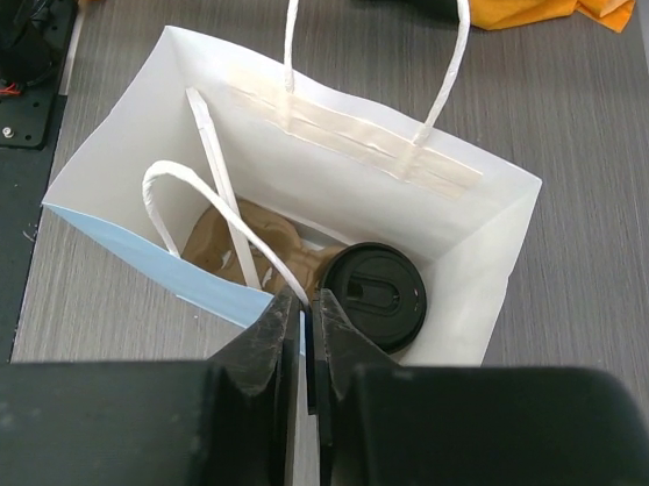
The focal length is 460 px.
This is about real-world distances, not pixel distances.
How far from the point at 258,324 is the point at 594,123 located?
0.59 metres

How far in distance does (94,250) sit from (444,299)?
35.5cm

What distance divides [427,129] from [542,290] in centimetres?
34.0

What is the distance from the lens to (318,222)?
41.5 centimetres

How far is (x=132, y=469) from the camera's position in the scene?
0.03m

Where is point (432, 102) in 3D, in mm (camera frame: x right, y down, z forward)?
(128, -167, 544)

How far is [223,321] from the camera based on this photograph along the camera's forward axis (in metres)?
0.46

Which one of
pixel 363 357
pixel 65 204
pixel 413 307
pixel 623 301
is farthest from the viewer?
pixel 623 301

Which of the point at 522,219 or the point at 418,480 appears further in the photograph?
the point at 522,219

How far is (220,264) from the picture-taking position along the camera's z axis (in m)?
0.44

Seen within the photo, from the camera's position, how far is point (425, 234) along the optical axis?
1.093 feet

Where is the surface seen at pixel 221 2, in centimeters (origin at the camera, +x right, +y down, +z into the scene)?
(-12.7, -29.6, 55.6)

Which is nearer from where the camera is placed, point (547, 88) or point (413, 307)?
point (413, 307)

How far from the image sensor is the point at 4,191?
18.49 inches

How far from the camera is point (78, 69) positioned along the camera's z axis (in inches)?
20.34

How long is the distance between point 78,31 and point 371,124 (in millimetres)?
466

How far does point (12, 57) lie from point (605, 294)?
2.193ft

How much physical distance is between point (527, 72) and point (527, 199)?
41.4 centimetres

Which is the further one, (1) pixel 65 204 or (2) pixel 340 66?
(2) pixel 340 66

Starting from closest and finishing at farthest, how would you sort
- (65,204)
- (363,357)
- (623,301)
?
(363,357) < (65,204) < (623,301)

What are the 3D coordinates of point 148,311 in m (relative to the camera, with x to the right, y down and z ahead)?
(-0.178, 0.069, 0.453)

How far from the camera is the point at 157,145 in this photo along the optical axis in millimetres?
268

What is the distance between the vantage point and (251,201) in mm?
440
